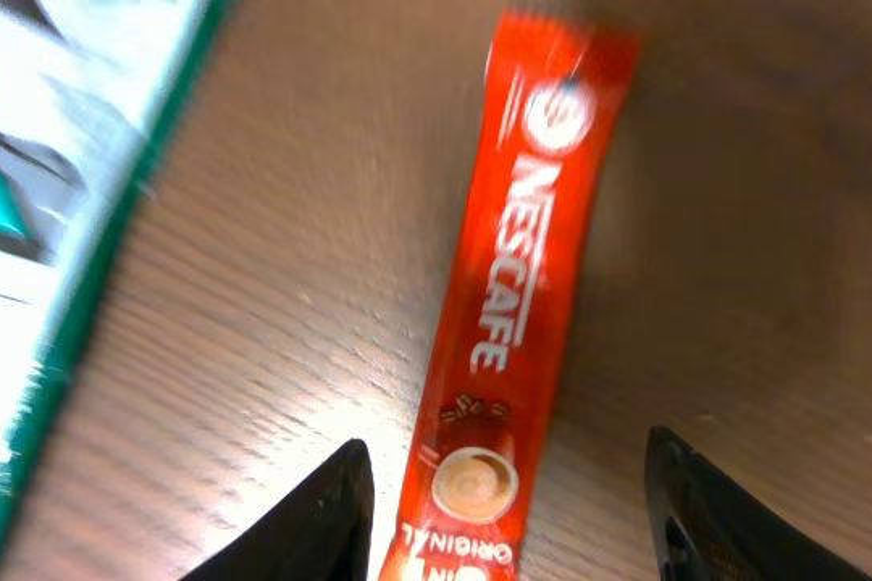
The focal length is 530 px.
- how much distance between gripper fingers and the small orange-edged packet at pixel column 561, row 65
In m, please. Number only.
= 0.090
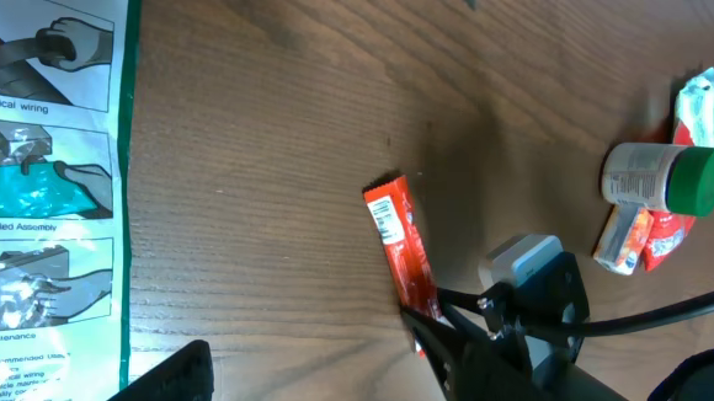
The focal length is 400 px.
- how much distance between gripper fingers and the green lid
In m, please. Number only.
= 0.424
